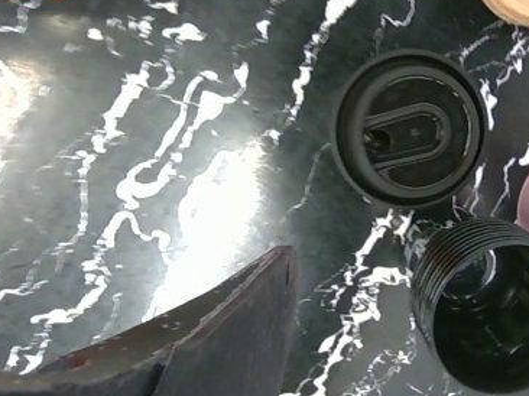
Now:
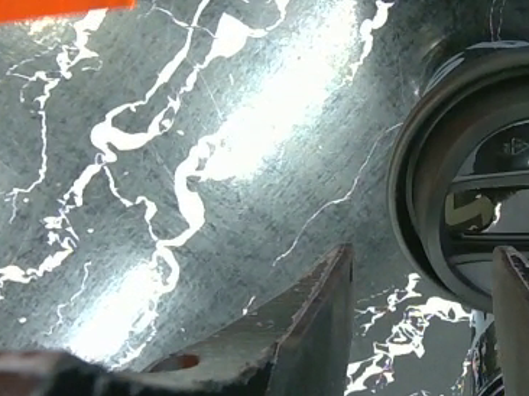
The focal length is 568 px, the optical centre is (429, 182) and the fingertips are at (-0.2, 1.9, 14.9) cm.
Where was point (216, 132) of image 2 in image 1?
[205, 171]
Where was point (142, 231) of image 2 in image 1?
[157, 260]
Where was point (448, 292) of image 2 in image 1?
[377, 197]
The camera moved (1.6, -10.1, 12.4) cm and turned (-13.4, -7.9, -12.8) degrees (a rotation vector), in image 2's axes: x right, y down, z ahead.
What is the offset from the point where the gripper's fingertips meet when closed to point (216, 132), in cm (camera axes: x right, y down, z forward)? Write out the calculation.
Same point in image 1: (205, 171)
Lens distortion: small
Corrected for the turn = (205, 171) rotated by (13.4, 7.9, 12.8) degrees = (306, -2)
Parallax in y = -2 - 132 = -134 px
Pixels from centre = -2 - 182 = -184 px
Depth = (focal length · move down - pixels from centre · move ahead) / parallax = (568 · (-10.1) - (-184) · 12.4) / (-134) = (-5736.8 - (-2281.6)) / (-134) = -3455.2 / (-134) = 25.8 cm
Right of the camera = (x - centre x) · depth / focal length = (216 - 429) · 25.8 / 568 = -9.7 cm
Down from the camera = (y - centre y) · depth / focal length = (132 - 182) · 25.8 / 568 = -2.3 cm
From the fingertips = (right, down, depth) - fingertips = (-9.7, -2.3, 25.8) - (-0.2, 1.9, 14.9) = (-9.5, -4.2, 10.9) cm
Would the fingertips close on that exact spot? no
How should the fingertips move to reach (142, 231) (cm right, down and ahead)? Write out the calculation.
Same point in image 1: (157, 260)
Lens distortion: small
Corrected for the turn = (157, 260) rotated by (13.4, 7.9, 12.8) degrees = (251, 76)
Parallax in y = 76 - 231 = -155 px
Pixels from centre = 76 - 182 = -106 px
Depth = (focal length · move down - pixels from centre · move ahead) / parallax = (568 · (-10.1) - (-106) · 12.4) / (-155) = (-5736.8 - (-1314.4)) / (-155) = -4422.4 / (-155) = 28.5 cm
Right of the camera ≈ -14.5 cm
Down from the camera ≈ 2.5 cm
From the fingertips = (right, down, depth) - fingertips = (-14.5, 2.5, 28.5) - (-0.2, 1.9, 14.9) = (-14.3, 0.6, 13.6) cm
Would the fingertips close on that exact spot? no
